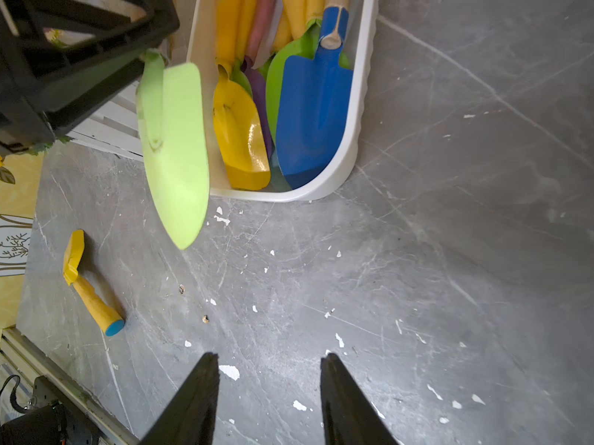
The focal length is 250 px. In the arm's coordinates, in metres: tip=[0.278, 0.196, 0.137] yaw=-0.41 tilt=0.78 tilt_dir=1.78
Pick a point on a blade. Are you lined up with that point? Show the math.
Blade: at (176, 153)
Spot straight below the gripper: (345, 311)
Error right in the picture ≈ -0.056 m
Error up in the picture ≈ 0.092 m
Picture right, in the arm's axes = (cos(yaw), sin(yaw)) = (cos(-0.41), sin(-0.41)) = (0.917, -0.399)
Picture up, in the arm's axes = (-sin(yaw), cos(yaw)) = (0.399, 0.917)
Move = error right × picture right + error up × picture up = -0.056 × (0.917, -0.399) + 0.092 × (0.399, 0.917) = (-0.015, 0.107) m
New position = tip + move = (0.278, 0.196) + (-0.015, 0.107) = (0.263, 0.303) m
Distance to move = √((-0.015)² + 0.107²) = 0.108 m
Lined up (within 0.02 m)? 0.108 ≥ 0.02, so no
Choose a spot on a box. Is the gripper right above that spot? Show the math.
Box: at (355, 126)
Spot straight below the gripper: (345, 311)
Error right in the picture ≈ 0.026 m
Error up in the picture ≈ 0.115 m
Picture right, in the arm's axes = (cos(yaw), sin(yaw)) = (cos(-0.41), sin(-0.41)) = (0.917, -0.399)
Picture up, in the arm's axes = (-sin(yaw), cos(yaw)) = (0.399, 0.917)
Move = error right × picture right + error up × picture up = 0.026 × (0.917, -0.399) + 0.115 × (0.399, 0.917) = (0.070, 0.095) m
New position = tip + move = (0.278, 0.196) + (0.070, 0.095) = (0.348, 0.291) m
Distance to move = √(0.070² + 0.095²) = 0.118 m
Lined up (within 0.02 m)? 0.118 ≥ 0.02, so no
